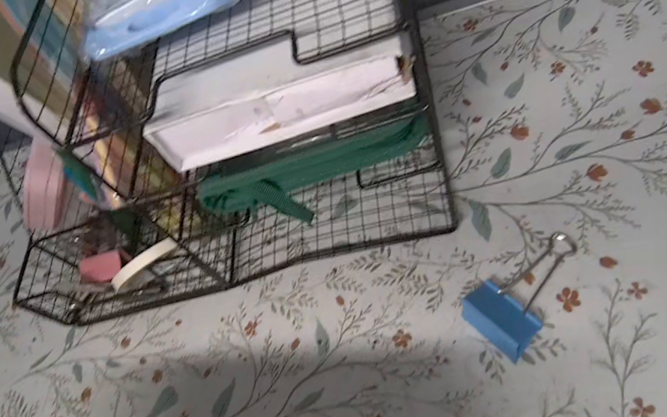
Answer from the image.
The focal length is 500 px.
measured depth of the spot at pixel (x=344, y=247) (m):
0.457
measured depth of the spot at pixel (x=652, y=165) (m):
0.387
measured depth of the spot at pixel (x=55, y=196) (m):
0.455
